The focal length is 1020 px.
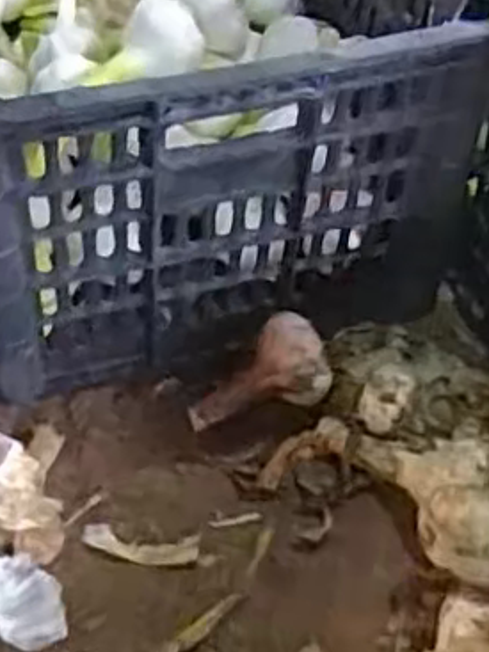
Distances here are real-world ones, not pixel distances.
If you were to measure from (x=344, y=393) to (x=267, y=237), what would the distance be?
4.27 inches

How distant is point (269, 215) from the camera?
58.0 centimetres

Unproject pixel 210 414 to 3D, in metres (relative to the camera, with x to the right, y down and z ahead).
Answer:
(-0.021, 0.051, 0.618)

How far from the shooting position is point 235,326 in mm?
648

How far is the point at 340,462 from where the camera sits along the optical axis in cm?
60.2

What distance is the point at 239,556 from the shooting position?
0.57 m

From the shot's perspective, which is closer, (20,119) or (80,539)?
(20,119)

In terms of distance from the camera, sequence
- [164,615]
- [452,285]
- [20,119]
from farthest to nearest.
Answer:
[452,285]
[164,615]
[20,119]

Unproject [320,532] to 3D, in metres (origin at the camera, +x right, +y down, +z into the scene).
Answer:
(0.039, 0.108, 0.576)

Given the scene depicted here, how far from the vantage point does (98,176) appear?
0.51 metres

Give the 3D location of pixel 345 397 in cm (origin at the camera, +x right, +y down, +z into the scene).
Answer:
(5.9, 4.1, 63.0)

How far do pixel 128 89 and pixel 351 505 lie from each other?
0.27m

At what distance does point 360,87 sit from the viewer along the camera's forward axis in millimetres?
512

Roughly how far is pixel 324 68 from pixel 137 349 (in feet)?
0.76

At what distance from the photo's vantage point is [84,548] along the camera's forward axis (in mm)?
565

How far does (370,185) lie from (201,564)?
0.23m

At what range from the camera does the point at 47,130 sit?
1.532 ft

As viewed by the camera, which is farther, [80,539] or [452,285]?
[452,285]

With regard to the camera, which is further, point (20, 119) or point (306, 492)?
point (306, 492)

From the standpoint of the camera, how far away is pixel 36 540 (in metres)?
0.56

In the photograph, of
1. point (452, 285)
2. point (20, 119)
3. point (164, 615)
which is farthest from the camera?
point (452, 285)

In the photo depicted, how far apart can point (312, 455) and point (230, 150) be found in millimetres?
187

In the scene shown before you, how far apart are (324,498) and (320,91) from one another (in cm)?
23.3
